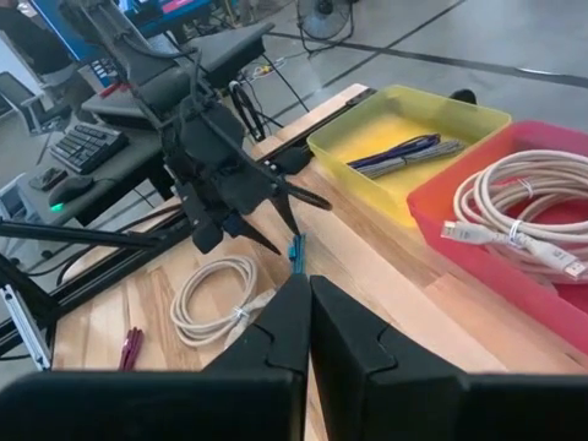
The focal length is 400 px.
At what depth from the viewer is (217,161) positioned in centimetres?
43.4

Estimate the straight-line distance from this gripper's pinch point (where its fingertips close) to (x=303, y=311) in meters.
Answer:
0.028

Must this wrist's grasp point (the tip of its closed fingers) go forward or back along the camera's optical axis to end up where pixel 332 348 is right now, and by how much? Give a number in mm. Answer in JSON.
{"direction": "back", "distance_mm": 31}

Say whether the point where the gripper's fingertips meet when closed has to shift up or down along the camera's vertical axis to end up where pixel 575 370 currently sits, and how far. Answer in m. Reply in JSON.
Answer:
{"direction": "down", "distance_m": 0.105}

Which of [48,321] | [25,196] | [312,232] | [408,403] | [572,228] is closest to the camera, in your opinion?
[408,403]

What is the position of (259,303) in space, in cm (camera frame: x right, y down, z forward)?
(-4.6, 10.6, 51.5)

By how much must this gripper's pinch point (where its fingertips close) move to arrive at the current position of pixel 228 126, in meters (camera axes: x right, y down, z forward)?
(-0.076, -0.120, 0.321)

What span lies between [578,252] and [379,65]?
296.7cm

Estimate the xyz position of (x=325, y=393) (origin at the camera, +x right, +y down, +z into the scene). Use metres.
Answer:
(0.007, 0.037, 0.086)

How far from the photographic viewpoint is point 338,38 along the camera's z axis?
3.751 metres

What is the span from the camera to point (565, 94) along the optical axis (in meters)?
2.008

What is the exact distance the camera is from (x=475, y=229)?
38.6 centimetres

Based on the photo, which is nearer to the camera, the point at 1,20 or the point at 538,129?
the point at 538,129

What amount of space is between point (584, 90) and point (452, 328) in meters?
2.112

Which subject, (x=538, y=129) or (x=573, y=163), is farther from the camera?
(x=538, y=129)

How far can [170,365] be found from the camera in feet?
1.656

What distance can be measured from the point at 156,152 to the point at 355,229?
567 millimetres

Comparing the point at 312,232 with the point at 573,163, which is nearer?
the point at 573,163

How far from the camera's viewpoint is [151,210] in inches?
33.27

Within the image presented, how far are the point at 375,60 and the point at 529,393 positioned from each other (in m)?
3.412

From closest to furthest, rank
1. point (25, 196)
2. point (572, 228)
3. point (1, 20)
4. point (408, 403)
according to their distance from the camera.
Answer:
point (408, 403) → point (572, 228) → point (25, 196) → point (1, 20)

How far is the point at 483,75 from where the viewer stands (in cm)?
241.7

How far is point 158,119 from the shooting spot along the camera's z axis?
1.534 feet

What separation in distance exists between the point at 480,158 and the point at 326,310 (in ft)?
1.563

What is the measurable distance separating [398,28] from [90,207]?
3.289m

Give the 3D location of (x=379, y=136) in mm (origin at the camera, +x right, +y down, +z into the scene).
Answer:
(149, -148, 719)

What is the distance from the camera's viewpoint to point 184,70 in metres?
0.474
